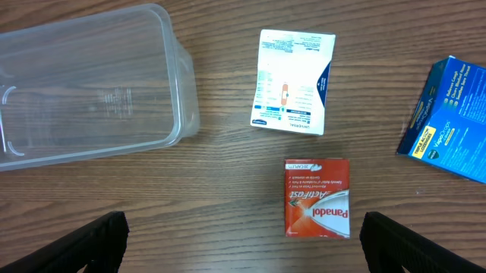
> whats the distance to the red box at (316, 177) from the gripper fingers
about 19.6cm
> whats the distance to the blue box at (444, 139) from the gripper fingers
about 26.7cm
> whats the distance to the container at (99, 97) from the gripper fingers
about 32.3cm
